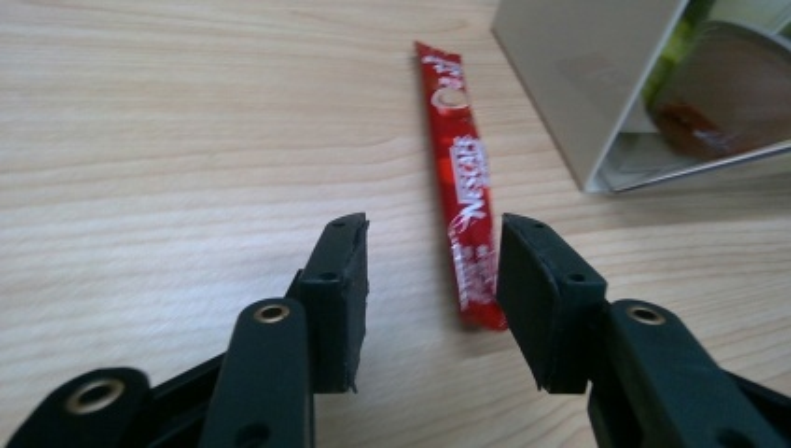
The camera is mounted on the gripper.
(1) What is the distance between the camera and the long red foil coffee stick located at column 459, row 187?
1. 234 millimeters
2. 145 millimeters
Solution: 2
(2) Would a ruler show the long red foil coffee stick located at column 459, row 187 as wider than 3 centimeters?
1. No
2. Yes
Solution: 1
